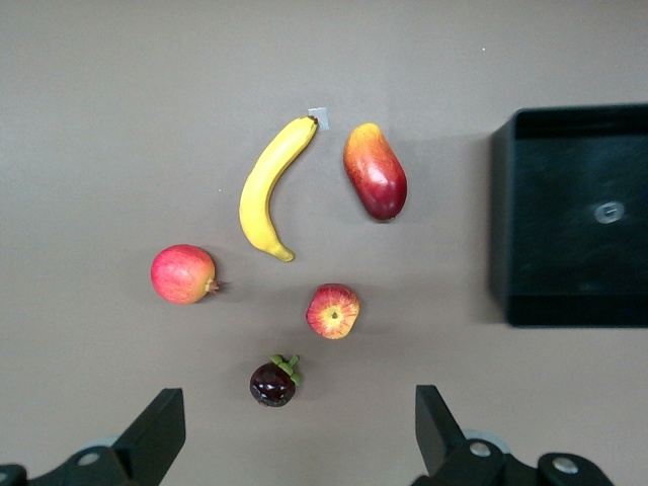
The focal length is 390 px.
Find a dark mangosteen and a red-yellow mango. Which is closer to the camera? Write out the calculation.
Dark mangosteen: pixel (273, 382), depth ~ 51.4 cm
Red-yellow mango: pixel (375, 173), depth ~ 46.6 cm
Depths: 46.6 < 51.4
Closer to the camera: red-yellow mango
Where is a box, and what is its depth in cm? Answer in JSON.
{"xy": [577, 212], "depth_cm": 51.6}
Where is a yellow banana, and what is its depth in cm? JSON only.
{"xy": [267, 187], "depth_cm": 49.4}
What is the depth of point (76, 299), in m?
0.56
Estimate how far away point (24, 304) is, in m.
0.56
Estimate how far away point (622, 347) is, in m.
0.54
